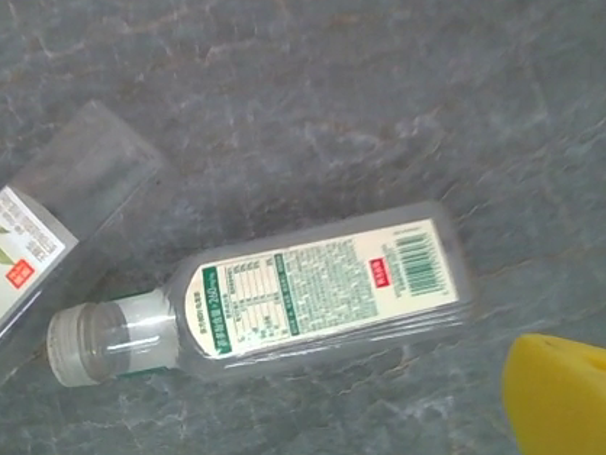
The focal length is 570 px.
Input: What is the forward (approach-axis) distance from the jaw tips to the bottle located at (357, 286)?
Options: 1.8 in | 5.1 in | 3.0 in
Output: 5.1 in
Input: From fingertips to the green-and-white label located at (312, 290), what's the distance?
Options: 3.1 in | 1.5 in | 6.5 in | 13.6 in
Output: 6.5 in
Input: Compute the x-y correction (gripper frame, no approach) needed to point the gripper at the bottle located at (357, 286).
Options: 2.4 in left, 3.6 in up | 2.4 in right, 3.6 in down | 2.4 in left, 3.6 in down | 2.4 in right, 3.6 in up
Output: 2.4 in right, 3.6 in down
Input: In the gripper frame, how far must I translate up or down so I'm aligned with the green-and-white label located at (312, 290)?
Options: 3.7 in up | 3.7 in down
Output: 3.7 in down
